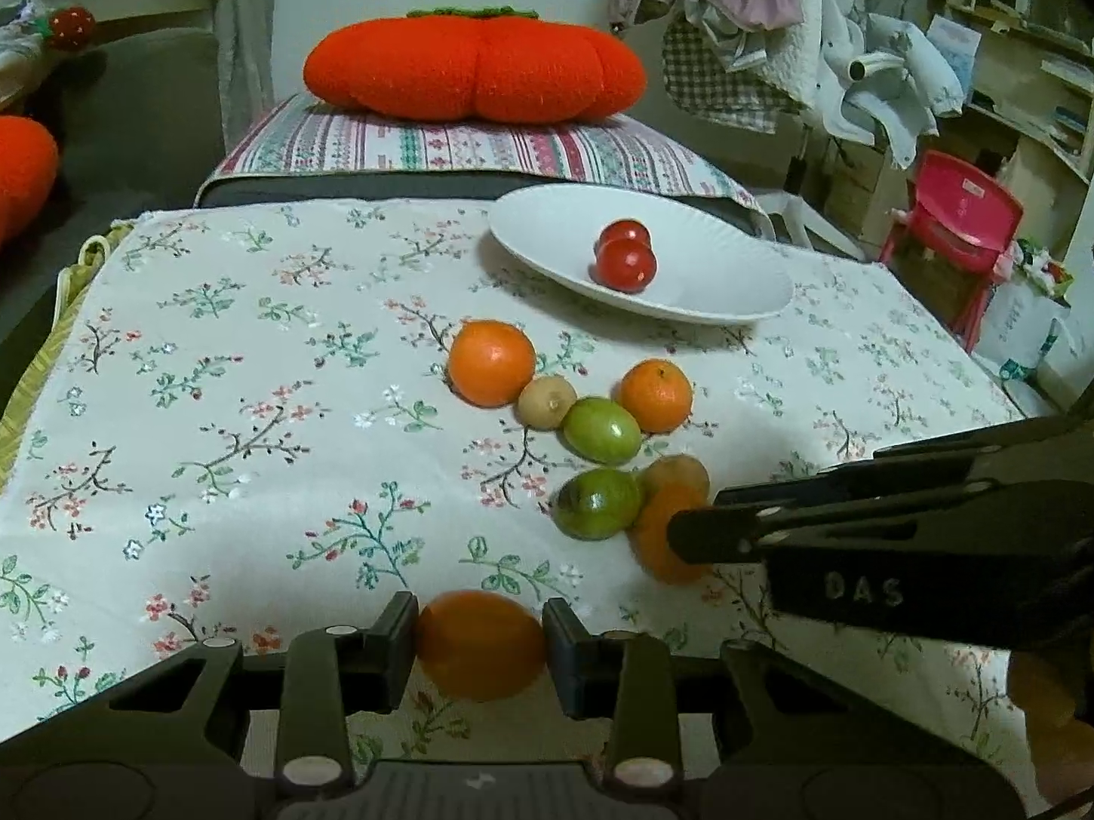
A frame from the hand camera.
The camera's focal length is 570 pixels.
**Question:** Which border of the frame, left or right, lies nearest the white paper plate at (723, 277)?
**Answer:** right

**Question:** Which side edge, left or right, would the striped cushion at (305, 137) leave the frame through if it took the shortest horizontal path out?
**Answer:** left

**Question:** Dragging the white paper plate at (723, 277) to the left in the image: toward the centre or away from the centre?
**Answer:** toward the centre

